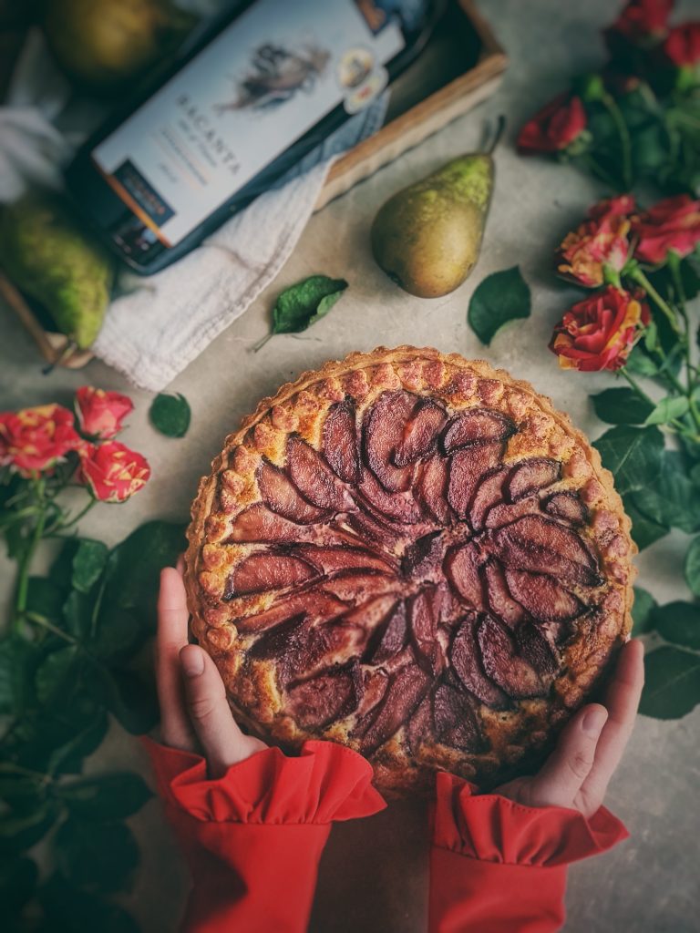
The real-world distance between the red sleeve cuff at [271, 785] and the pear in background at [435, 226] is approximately 336mm.
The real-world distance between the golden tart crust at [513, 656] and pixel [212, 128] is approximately 343mm.
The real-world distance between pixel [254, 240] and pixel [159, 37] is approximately 128mm.
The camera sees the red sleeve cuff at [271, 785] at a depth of 539mm.
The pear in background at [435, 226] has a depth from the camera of 593mm.
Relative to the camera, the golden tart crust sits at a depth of 560mm.
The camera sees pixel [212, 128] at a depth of 558mm.
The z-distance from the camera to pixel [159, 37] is 582mm.
